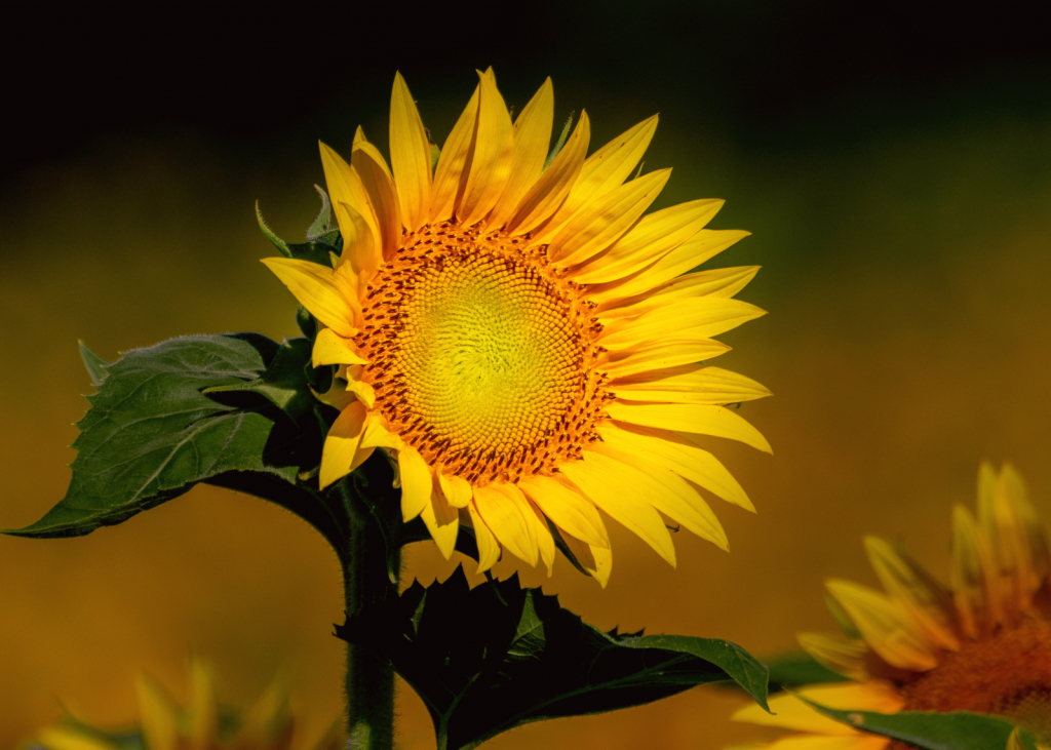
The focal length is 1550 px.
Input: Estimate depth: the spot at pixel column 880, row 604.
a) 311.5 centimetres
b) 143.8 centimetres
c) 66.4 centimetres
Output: c
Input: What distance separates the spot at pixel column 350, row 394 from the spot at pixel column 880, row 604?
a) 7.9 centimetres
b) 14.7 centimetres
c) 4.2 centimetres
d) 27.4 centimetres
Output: d
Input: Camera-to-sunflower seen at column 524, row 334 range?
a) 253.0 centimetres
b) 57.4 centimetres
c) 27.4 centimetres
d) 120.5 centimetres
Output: b
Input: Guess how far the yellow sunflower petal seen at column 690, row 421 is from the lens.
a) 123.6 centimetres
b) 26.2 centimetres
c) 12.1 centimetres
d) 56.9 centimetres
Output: d
